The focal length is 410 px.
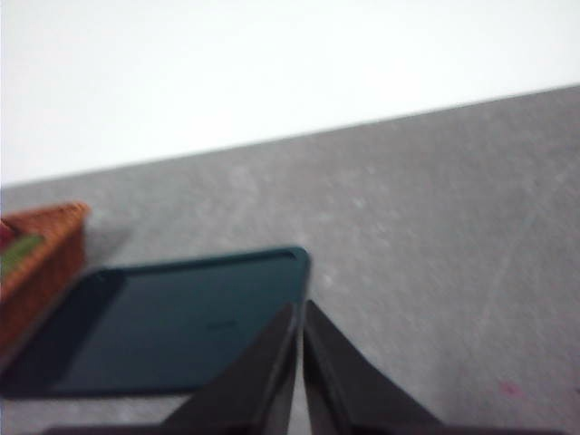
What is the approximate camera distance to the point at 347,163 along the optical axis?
0.589 m

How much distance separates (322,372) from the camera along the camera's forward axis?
86 mm

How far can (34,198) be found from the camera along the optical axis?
76.4 centimetres

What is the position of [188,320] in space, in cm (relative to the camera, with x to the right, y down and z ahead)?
(-9.7, 9.3, 36.5)

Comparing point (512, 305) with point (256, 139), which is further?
point (256, 139)

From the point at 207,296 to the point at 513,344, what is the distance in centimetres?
25.7

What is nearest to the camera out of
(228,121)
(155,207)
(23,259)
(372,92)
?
(23,259)

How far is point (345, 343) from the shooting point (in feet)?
0.311

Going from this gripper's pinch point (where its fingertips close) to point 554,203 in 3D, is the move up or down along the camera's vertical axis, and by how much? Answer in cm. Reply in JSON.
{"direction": "up", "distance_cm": 4.2}

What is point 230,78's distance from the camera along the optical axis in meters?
0.704

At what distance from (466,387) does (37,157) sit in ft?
2.932

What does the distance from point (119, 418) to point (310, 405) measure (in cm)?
25.1

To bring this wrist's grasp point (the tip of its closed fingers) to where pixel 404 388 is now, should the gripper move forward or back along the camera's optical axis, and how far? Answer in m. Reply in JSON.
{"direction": "forward", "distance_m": 0.142}

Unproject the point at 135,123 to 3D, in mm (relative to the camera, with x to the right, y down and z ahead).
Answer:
(-304, -175, 773)

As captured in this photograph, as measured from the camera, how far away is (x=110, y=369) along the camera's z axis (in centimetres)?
33.5

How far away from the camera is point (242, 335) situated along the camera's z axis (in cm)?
33.4

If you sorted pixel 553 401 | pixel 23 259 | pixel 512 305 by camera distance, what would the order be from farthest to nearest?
pixel 23 259 → pixel 512 305 → pixel 553 401

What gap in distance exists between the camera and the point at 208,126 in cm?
75.6

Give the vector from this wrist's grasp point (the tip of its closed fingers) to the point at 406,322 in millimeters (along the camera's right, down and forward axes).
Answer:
(82, 51, 189)

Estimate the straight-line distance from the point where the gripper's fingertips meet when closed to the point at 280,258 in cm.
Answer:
29.2

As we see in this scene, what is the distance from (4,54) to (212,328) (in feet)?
2.333

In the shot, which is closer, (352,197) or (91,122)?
(352,197)

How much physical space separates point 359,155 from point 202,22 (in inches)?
13.25

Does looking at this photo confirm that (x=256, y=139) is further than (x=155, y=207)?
Yes

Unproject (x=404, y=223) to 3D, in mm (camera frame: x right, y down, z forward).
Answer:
(112, 7, 426)

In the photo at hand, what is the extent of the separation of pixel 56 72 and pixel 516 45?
0.773 meters

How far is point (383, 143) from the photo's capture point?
619mm
